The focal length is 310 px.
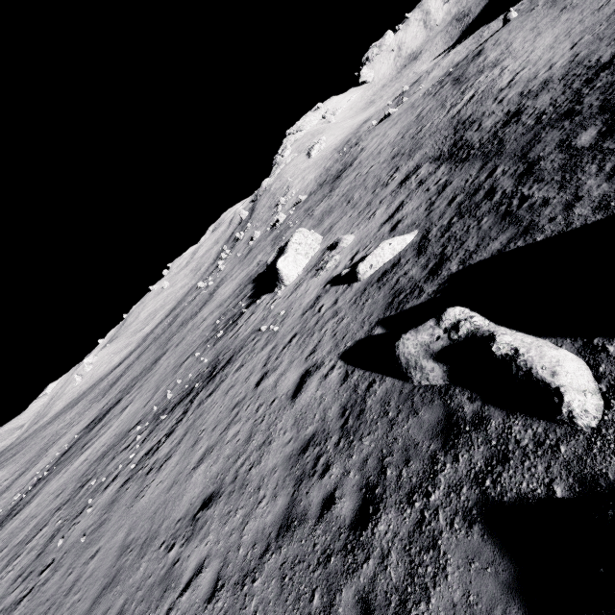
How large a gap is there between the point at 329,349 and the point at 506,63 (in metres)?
30.6

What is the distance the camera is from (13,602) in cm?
1338

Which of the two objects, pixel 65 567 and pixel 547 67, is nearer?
pixel 65 567

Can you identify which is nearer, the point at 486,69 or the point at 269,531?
the point at 269,531

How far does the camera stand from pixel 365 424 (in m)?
7.25

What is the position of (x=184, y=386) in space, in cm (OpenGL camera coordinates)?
(-836, -537, -2081)

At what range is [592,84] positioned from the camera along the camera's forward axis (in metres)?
12.0

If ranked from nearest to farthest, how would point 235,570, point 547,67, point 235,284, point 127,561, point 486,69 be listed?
point 235,570 → point 127,561 → point 547,67 → point 486,69 → point 235,284

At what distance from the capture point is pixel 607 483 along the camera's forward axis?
3.60 meters

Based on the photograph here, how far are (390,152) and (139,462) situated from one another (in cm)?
3472

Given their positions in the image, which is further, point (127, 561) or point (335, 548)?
point (127, 561)

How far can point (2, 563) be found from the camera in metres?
18.2

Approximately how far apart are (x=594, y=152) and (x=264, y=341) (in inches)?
567

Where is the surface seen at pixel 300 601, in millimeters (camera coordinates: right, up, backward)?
(-123, -5023, -5262)

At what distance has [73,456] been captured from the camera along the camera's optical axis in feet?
91.8

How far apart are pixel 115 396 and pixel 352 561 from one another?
41.7 metres

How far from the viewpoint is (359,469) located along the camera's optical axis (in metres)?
6.41

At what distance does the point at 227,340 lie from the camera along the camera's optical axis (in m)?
22.2

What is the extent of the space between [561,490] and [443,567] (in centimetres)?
185

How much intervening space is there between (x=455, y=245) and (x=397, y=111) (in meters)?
59.4

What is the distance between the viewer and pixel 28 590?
13.3 metres

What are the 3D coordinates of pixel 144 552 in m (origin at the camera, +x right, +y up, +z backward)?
(-5.15, -7.73, -9.72)

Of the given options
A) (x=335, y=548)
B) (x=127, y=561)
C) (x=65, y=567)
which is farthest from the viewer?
(x=65, y=567)
